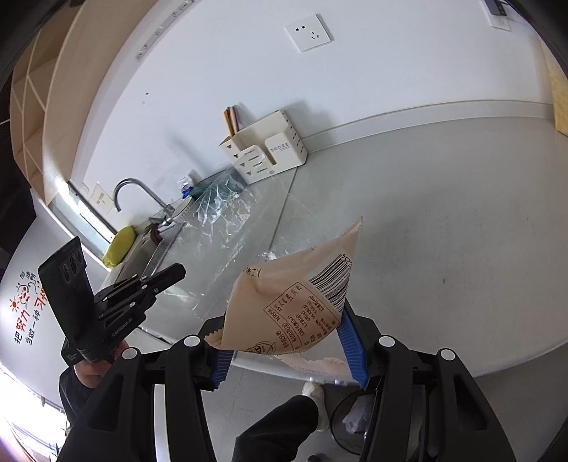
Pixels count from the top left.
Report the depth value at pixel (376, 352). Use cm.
7.7 cm

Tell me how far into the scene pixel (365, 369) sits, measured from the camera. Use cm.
7.1 cm

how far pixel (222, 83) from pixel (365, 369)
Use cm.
72.1 cm

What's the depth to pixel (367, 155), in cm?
47.8 cm

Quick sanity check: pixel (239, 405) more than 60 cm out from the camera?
yes

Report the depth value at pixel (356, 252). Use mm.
324 mm

